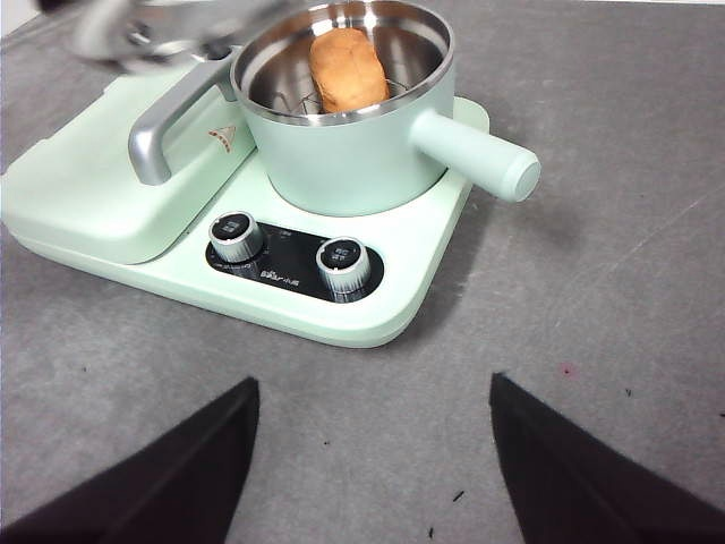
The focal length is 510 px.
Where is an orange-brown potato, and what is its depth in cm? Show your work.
Location: (349, 68)
Edge pixels: (313, 80), (379, 58)
Span in pixels = sqrt((379 - 313)^2 + (80 - 58)^2) = 70 px
Real span: about 4.9 cm
Depth = focal length * real span / span in pixels = 510 * 4.9 / 70 = 35.7 cm
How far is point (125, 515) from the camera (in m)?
0.070
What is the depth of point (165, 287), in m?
0.368
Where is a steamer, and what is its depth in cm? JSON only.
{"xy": [352, 149], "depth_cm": 32.6}
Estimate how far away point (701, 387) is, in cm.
31.4
